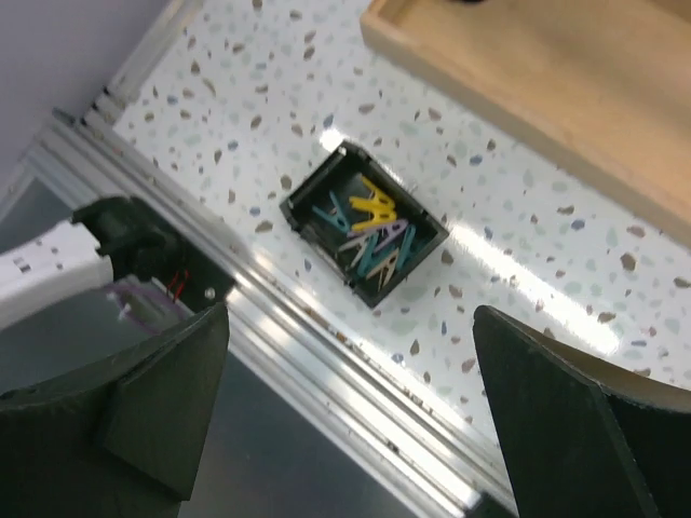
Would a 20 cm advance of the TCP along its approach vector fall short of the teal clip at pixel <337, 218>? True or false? True.
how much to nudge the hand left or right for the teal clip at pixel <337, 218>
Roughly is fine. Left: 2 cm.
